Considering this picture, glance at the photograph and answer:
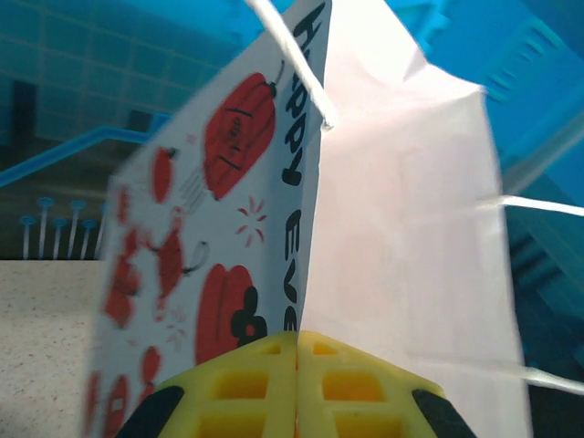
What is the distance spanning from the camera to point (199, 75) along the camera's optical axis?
1.331ft

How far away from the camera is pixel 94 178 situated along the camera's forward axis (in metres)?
0.46

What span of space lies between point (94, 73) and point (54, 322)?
0.34 m

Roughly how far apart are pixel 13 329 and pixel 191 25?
44.2 cm

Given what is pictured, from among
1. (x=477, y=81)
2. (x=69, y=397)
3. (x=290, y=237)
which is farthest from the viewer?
(x=477, y=81)

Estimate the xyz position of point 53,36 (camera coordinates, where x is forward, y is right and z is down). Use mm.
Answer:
(329, -223, -170)

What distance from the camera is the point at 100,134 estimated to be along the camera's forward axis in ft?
1.37

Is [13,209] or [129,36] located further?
[13,209]

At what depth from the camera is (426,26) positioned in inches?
17.93

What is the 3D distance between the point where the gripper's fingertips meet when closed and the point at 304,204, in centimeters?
4.0

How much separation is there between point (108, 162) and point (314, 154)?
424mm

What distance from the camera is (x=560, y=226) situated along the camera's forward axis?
2.435 ft

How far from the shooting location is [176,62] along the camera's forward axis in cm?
38.5

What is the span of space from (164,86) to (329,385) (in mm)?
408

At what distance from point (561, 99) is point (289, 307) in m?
0.83

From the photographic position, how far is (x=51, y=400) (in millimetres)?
431

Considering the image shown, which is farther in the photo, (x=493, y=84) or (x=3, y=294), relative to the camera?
(x=493, y=84)

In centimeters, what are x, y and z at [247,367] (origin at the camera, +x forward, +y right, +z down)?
(7.0, -0.9, 3.0)

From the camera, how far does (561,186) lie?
746 millimetres

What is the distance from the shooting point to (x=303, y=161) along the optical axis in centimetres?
10.9

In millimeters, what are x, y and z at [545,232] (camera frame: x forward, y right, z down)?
(764, 551, 30)

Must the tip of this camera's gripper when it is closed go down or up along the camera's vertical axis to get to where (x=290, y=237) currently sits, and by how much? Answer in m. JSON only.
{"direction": "up", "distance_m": 0.028}

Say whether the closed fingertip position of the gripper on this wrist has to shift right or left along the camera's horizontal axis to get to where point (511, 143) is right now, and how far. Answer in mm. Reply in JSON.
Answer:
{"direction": "right", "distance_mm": 463}

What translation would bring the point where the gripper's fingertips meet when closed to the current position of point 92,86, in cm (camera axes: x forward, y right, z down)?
(28.1, -21.3, -17.5)

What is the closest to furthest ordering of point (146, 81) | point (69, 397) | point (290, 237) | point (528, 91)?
point (290, 237), point (146, 81), point (69, 397), point (528, 91)

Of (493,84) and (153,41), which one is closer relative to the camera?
(153,41)

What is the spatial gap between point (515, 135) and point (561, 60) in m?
0.16
